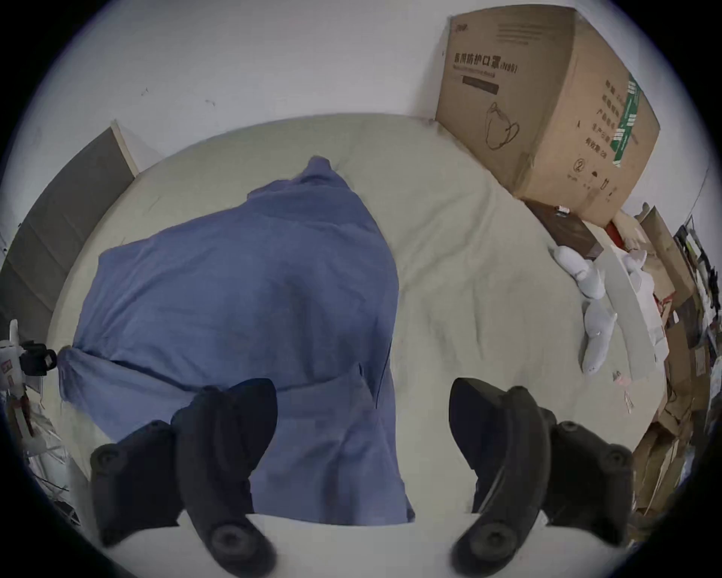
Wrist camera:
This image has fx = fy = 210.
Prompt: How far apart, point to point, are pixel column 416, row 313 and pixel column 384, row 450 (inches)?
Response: 5.2

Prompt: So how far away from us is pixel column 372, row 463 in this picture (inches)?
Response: 5.5

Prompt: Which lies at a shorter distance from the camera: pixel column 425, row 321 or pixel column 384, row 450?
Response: pixel column 384, row 450

